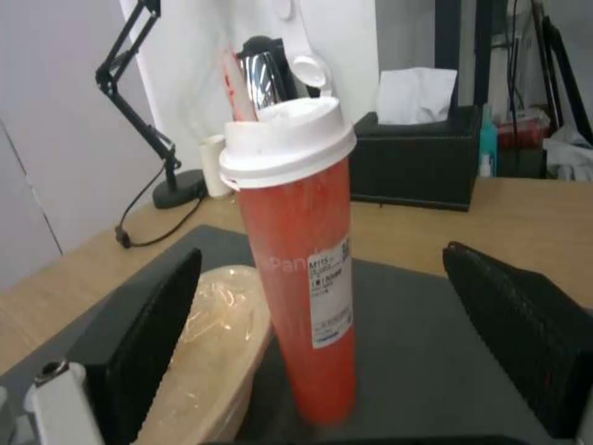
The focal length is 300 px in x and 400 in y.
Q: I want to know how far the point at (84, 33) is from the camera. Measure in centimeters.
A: About 92.8cm.
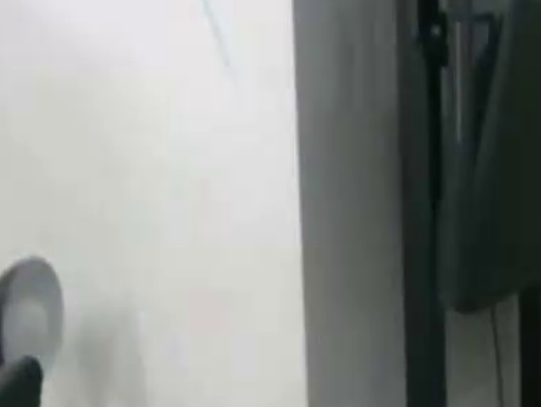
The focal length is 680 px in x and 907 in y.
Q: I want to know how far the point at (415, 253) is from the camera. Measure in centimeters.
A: About 83.3cm.
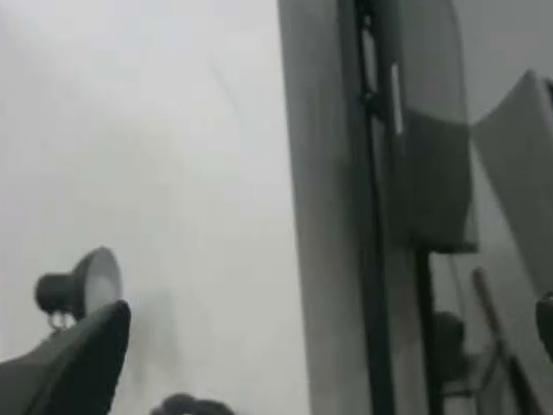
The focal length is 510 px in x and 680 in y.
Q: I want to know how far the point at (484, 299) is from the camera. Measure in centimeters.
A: About 271.8cm.
